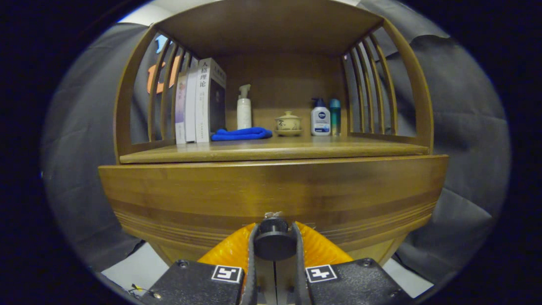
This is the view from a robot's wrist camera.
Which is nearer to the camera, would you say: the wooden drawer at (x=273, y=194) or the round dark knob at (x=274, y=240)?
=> The round dark knob is closer.
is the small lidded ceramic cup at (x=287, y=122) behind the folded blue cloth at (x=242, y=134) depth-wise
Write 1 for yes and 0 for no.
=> 1
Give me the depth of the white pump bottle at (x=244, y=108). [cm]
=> Depth: 47.4 centimetres.
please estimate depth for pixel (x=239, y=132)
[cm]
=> It's 38.8 centimetres away.
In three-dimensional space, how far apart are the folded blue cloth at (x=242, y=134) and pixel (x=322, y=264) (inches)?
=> Just about 14.2 inches.
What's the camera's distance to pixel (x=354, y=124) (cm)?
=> Roughly 47.3 centimetres.
